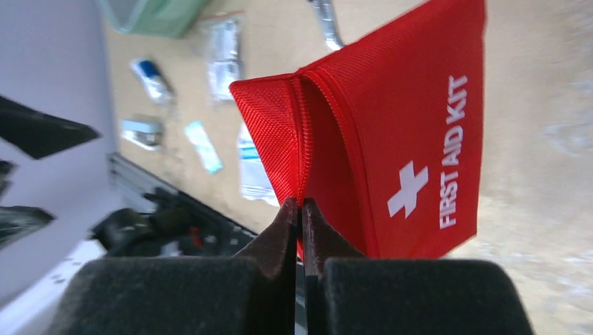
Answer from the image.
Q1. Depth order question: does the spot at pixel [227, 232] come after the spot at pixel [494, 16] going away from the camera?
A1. Yes

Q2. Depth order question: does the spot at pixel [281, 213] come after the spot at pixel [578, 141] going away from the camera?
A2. No

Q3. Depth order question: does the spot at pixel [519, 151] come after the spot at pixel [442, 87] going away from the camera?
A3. Yes

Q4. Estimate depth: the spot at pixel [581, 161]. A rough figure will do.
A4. 23 cm

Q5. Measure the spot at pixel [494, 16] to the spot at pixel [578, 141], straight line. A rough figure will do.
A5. 12 cm

